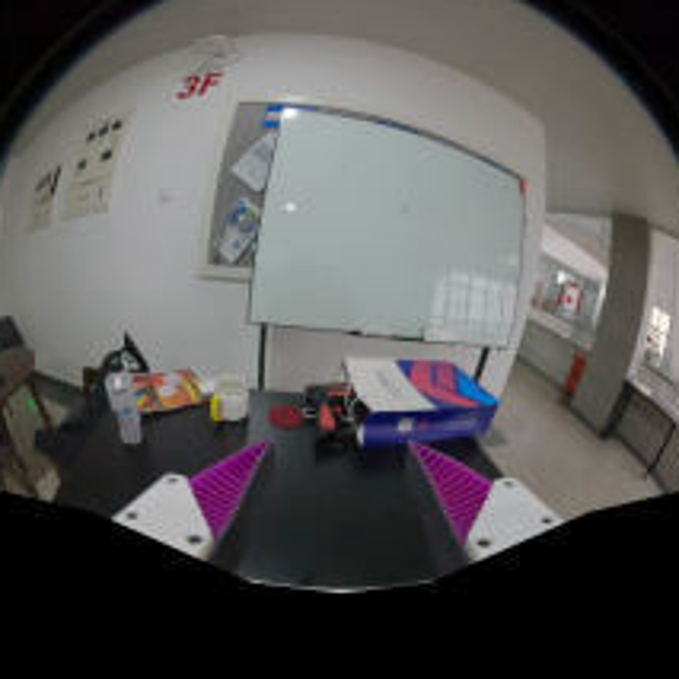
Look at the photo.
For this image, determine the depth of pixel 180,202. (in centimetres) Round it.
About 116 cm.
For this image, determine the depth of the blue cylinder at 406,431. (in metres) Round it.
About 0.64 m.
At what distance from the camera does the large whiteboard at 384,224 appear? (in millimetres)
About 984 mm.
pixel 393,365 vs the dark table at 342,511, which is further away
Pixel 393,365.
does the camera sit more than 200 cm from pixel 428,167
No.
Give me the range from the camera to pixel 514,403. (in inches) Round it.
About 103 in.
